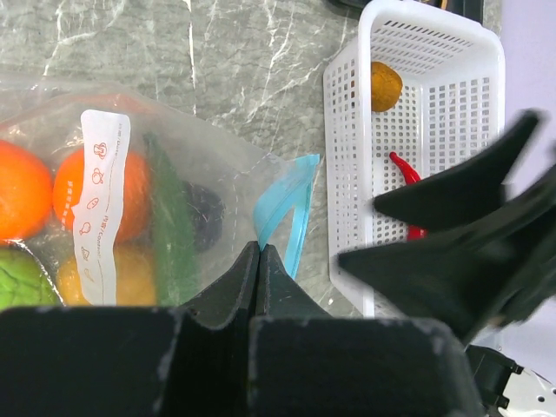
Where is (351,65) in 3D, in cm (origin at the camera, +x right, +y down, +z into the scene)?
(7.5, -14.6, 33.9)

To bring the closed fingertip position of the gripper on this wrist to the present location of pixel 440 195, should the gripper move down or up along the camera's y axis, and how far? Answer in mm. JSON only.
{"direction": "up", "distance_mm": 29}

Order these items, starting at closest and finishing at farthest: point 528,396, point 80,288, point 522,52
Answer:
point 80,288
point 528,396
point 522,52

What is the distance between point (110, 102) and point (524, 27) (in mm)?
736

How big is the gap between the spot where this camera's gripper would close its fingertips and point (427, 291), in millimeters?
96

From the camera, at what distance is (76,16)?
27.7cm

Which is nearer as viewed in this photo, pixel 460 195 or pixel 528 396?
pixel 460 195

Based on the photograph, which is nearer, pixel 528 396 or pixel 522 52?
pixel 528 396

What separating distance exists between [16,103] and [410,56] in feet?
1.380

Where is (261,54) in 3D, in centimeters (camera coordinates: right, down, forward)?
(-1.6, -17.0, 36.9)

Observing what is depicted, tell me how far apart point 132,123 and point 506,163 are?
0.972ft

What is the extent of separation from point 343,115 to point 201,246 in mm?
204

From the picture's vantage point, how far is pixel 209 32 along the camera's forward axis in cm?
33.6

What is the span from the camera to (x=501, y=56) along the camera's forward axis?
0.431 meters

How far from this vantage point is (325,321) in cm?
3.3

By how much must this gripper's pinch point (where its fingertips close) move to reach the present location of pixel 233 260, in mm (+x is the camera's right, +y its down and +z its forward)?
(-42, 36, 222)

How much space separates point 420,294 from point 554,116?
0.635 meters

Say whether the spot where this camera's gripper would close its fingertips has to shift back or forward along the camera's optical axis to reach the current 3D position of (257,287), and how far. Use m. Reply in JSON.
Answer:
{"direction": "back", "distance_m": 0.047}

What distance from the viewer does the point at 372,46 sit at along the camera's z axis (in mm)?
381

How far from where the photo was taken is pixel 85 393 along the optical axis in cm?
2.9

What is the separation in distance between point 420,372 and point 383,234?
18.98 inches

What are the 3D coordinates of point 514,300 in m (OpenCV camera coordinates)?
(0.117, 0.044, 0.166)

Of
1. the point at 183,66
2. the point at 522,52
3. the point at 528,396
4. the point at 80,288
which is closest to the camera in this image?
the point at 80,288

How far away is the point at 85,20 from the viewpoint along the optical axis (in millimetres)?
280

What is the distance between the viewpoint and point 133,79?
30.3 cm

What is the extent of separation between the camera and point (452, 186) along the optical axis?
0.772 ft

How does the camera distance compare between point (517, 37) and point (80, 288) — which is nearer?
point (80, 288)
